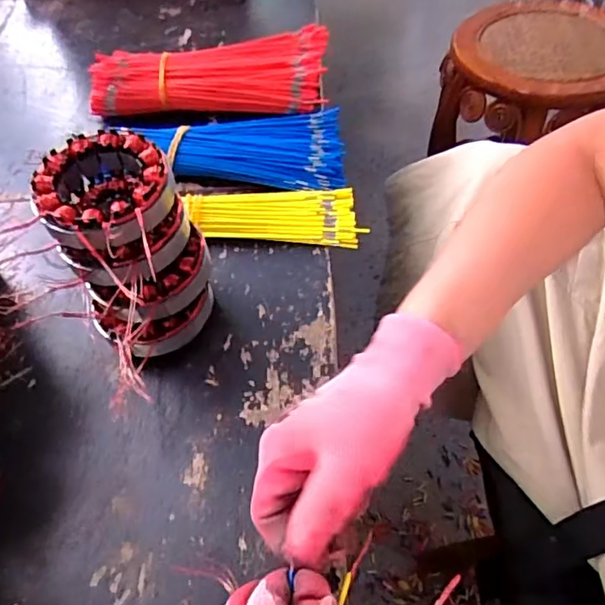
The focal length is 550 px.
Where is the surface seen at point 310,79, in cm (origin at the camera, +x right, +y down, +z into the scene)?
(0.8, -22.5, 55.3)

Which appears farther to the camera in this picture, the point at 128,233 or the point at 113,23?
the point at 113,23

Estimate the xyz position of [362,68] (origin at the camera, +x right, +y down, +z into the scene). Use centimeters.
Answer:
(17.8, -69.3, 162.2)

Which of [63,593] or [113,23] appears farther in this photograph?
[113,23]

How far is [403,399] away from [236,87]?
40.0 centimetres

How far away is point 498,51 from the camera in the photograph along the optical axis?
3.033ft

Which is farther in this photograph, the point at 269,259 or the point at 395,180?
the point at 395,180

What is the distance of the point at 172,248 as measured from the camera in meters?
0.37

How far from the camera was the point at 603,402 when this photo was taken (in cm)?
43.8

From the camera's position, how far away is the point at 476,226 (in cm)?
33.6

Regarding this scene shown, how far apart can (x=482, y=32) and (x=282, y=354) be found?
2.762ft

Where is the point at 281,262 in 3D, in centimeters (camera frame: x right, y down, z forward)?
(-1.7, -3.3, 45.7)

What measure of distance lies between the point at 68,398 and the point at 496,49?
2.877ft

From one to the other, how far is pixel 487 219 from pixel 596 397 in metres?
0.20

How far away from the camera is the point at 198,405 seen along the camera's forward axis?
0.39 metres

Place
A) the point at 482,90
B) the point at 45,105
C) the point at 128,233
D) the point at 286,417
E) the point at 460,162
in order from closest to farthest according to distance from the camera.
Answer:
the point at 286,417, the point at 128,233, the point at 460,162, the point at 45,105, the point at 482,90

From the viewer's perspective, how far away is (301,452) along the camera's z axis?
28.3 cm

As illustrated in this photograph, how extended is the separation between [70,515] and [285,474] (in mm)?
162

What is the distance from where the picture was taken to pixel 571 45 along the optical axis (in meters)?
0.91

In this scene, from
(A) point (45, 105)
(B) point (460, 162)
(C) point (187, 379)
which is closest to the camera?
(C) point (187, 379)

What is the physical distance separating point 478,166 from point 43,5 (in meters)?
0.66

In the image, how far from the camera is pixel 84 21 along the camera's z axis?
73.3 cm

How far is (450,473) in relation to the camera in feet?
3.01
